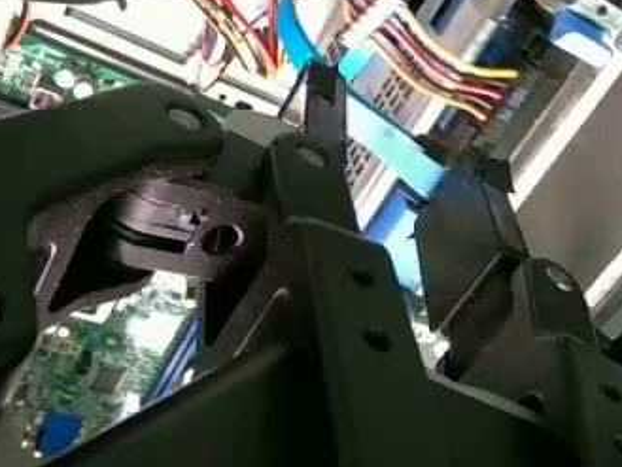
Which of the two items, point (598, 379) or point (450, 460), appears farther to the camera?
point (598, 379)

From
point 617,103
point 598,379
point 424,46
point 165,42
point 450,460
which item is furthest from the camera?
point 165,42

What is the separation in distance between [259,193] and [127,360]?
0.369 m

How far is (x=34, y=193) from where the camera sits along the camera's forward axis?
81mm

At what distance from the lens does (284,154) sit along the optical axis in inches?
4.39

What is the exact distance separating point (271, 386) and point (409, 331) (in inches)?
0.67

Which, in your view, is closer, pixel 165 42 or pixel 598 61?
pixel 598 61

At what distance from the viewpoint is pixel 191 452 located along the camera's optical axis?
0.069m

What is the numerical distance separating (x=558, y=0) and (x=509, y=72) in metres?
0.024

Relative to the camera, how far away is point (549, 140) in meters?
0.233

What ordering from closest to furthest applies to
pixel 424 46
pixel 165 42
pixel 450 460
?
pixel 450 460
pixel 424 46
pixel 165 42

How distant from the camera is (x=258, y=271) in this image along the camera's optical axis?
0.113 meters

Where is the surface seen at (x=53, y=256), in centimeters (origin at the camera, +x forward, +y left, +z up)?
(8.8, 3.0, -0.3)

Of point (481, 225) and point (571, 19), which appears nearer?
point (481, 225)

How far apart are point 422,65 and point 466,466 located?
0.147 m

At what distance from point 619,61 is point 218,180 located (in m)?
0.160

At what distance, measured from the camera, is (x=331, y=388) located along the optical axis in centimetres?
7.4

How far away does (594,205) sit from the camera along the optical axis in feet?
0.955

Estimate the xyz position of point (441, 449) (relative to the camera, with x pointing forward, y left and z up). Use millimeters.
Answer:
(72, -13, -21)

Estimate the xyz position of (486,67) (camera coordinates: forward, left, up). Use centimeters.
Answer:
(21.9, -5.3, 5.0)

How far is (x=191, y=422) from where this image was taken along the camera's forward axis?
2.84 inches

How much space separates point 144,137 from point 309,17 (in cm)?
26.9

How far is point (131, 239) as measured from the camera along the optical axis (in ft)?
0.343
